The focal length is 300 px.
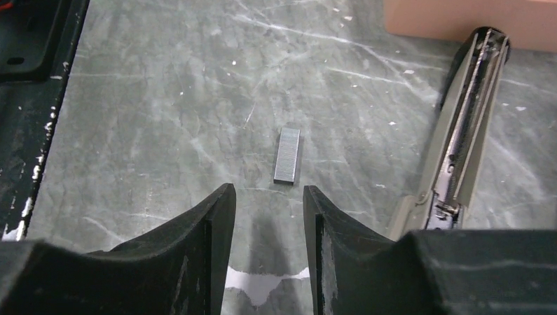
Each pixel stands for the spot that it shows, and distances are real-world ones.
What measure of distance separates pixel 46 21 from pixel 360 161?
0.249 metres

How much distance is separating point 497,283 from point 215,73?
0.214m

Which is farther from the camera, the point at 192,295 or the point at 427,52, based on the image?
the point at 427,52

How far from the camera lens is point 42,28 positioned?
0.221 metres

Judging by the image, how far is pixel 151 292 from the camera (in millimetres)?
56

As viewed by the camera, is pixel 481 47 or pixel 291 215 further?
pixel 481 47

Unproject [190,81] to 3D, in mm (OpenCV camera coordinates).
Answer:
(-63, -54, 216)

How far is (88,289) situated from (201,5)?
0.825 ft

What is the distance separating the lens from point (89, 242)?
0.171m

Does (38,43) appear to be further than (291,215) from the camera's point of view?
Yes

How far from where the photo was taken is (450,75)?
21.9 cm

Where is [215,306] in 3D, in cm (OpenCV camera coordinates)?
(-2.2, 5.2, 10.6)

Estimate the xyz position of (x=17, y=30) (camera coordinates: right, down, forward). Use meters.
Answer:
(-0.190, -0.092, 0.219)

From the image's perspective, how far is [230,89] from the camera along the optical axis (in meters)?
0.214

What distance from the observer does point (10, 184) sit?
7.16 inches

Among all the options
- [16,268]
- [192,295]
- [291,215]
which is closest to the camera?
[16,268]

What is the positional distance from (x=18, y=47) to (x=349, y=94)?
236 millimetres

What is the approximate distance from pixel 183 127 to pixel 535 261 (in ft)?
0.638

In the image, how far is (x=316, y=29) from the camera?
23.9 cm

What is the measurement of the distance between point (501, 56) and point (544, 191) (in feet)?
0.303

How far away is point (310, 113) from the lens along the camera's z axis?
20.8cm

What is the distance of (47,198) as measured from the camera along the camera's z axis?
7.09 inches

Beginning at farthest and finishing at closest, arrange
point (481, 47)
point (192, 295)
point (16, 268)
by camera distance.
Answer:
point (481, 47) → point (192, 295) → point (16, 268)
